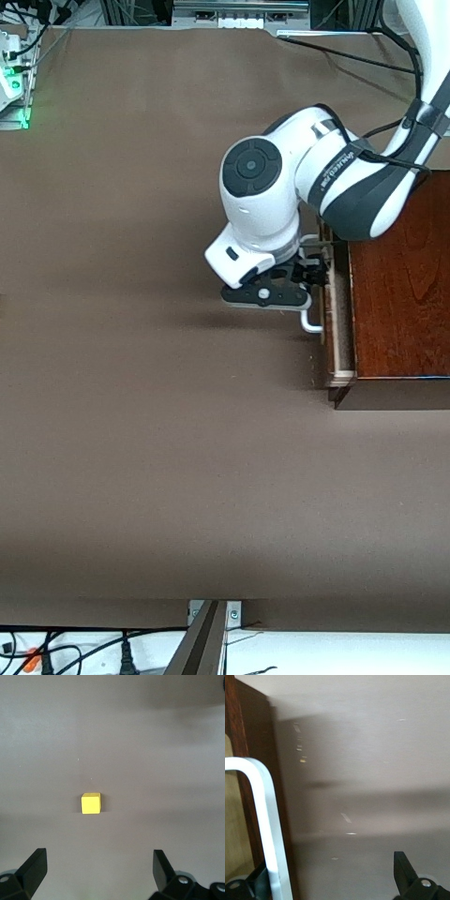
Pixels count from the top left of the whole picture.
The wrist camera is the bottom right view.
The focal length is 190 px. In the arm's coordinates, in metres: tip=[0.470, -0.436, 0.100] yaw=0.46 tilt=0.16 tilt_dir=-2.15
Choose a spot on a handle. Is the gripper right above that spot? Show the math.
Handle: pixel (264, 815)
Spot straight below the gripper: (352, 816)
Error right in the picture: about -0.036 m
Error up in the picture: about 0.050 m
Picture right, in the arm's axes = (cos(yaw), sin(yaw)) = (cos(0.46), sin(0.46)) = (0.896, 0.444)
Picture up, in the arm's axes = (-sin(yaw), cos(yaw)) = (-0.444, 0.896)
Move = error right * picture right + error up * picture up = -0.036 * (0.896, 0.444) + 0.050 * (-0.444, 0.896) = (-0.054, 0.029) m
New position = tip + move = (0.470, -0.436) + (-0.054, 0.029) = (0.416, -0.407) m
Distance to move = sqrt((-0.054)^2 + 0.029^2) = 0.061 m
Lined up (within 0.02 m)? 0.061 >= 0.02, so no
